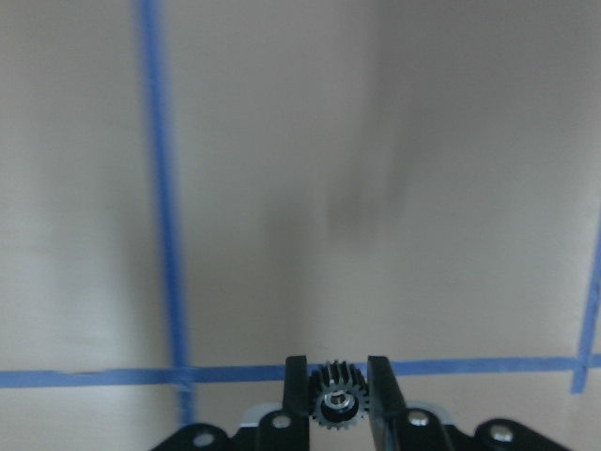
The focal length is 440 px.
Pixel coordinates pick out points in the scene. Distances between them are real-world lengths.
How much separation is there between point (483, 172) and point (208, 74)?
0.151 meters

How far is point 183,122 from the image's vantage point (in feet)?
0.692

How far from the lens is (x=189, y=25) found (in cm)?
20.1

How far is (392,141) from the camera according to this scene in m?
0.225

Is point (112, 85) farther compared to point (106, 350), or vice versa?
point (106, 350)

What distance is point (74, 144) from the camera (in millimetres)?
208

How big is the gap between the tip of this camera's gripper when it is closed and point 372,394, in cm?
2.0

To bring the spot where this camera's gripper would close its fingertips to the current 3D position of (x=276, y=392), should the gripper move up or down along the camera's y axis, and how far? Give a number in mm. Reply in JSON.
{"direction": "down", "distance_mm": 38}

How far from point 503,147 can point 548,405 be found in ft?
0.555

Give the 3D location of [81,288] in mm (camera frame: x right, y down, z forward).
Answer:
(-115, 32, 225)

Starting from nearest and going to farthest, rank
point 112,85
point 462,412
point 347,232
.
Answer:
point 112,85 < point 347,232 < point 462,412

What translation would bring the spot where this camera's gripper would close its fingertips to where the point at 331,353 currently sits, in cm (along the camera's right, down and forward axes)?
(0.4, 1.5, 8.9)

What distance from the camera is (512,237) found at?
245 mm

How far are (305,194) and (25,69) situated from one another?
0.466 feet

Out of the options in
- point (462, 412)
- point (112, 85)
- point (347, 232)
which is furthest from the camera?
point (462, 412)

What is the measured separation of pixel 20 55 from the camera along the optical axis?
196 millimetres

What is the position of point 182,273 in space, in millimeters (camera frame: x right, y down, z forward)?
(-63, 24, 229)

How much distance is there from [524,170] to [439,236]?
0.190ft

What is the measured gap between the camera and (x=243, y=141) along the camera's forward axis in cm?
21.6

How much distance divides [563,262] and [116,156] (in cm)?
25.1

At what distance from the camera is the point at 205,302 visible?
0.767 ft

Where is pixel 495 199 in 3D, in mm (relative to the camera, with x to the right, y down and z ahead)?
(105, -15, 239)

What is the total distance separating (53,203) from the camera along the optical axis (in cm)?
21.3

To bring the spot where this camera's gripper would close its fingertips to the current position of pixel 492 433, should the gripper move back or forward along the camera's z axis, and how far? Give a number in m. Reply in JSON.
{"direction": "back", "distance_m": 0.056}

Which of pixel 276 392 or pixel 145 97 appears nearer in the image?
pixel 145 97

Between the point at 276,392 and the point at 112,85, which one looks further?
the point at 276,392

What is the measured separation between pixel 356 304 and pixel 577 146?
14.9 centimetres
